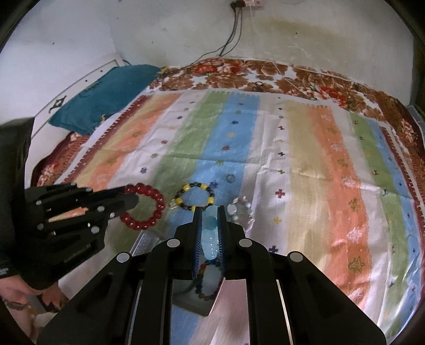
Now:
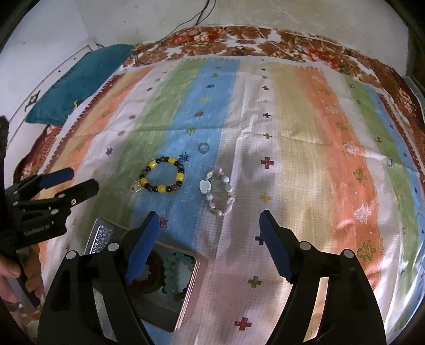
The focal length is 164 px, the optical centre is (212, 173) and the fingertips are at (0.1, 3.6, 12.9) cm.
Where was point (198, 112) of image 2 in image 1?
[225, 146]
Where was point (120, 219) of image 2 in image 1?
[156, 230]
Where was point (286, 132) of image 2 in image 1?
[296, 169]
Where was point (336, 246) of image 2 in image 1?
[331, 260]
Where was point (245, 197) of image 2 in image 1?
[262, 219]
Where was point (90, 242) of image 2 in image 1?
[134, 247]
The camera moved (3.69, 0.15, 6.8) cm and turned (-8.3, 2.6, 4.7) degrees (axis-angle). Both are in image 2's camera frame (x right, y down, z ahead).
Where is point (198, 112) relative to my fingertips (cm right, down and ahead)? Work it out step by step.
Match in image 1: (225, 146)
Lens distortion: small
With the camera's turn undone = (225, 146) rotated by (8.3, -2.6, -4.7) degrees = (215, 120)
Shift in x = 215 − 198 = 17 px
Pixels from centre = 215 − 212 = 3 px
Depth = (focal length × move right − pixels from centre × move ahead) / shift = (164 × 3.69 − 3 × 6.8) / 17 = (605.16 − 20.4) / 17 = 584.76 / 17 = 34.4 cm
Right of the camera ≈ -3.1 cm
Down from the camera ≈ -13.5 cm
From the fingertips = (right, down, depth) − fingertips = (-3.1, -13.5, 34.4) − (0.1, 3.6, 12.9) = (-3.2, -17.1, 21.5) cm
Between the fingers? no
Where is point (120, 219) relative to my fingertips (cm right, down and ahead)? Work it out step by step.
Match in image 1: (156, 230)
Lens distortion: too large to triangulate
Depth ≈ 22.9 cm
Right of the camera ≈ -14.9 cm
Down from the camera ≈ 7.5 cm
From the fingertips = (right, down, depth) − fingertips = (-14.9, 7.5, 22.9) − (0.1, 3.6, 12.9) = (-15.0, 3.9, 10.0) cm
Between the fingers? no
